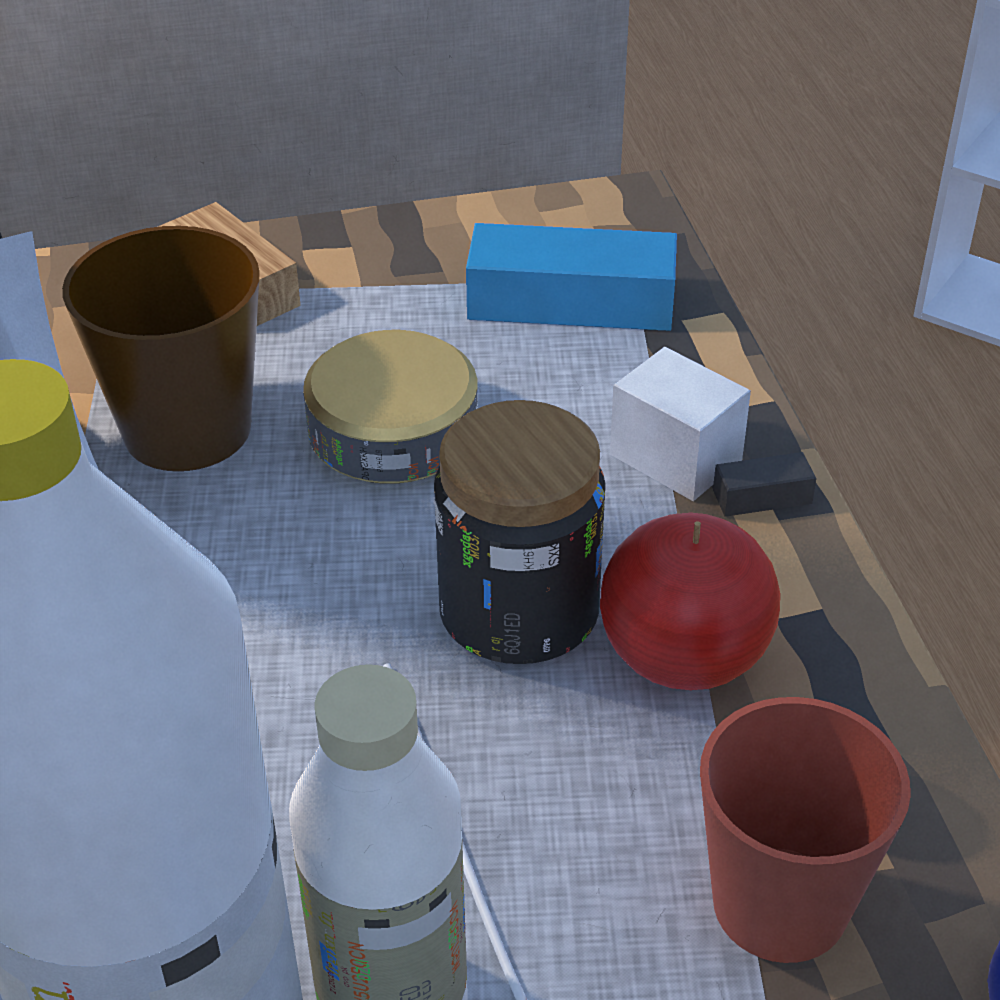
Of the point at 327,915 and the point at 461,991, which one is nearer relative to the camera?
the point at 327,915

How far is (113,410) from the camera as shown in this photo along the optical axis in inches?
31.44

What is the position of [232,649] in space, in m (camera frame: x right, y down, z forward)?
(-0.066, 0.037, 0.414)

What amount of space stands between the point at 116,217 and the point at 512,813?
58.3cm

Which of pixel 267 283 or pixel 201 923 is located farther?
pixel 267 283

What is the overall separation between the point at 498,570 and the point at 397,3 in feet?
1.615

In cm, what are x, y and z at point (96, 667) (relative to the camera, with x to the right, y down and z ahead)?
(-9.3, 3.8, 38.3)

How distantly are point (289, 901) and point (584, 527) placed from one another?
186mm

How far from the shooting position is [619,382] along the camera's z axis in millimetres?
792

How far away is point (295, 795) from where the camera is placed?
0.522m

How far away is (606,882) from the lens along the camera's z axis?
0.639m

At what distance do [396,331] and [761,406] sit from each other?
18.9 centimetres

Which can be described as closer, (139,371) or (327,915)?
(327,915)

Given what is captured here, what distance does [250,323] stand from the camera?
0.777m

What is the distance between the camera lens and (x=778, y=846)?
0.645m

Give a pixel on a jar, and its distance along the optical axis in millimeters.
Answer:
(519, 531), 665 millimeters

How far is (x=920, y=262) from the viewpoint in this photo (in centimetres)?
254.2

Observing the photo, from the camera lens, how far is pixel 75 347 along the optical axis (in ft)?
2.912

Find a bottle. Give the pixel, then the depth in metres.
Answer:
(379, 848), 0.502 metres
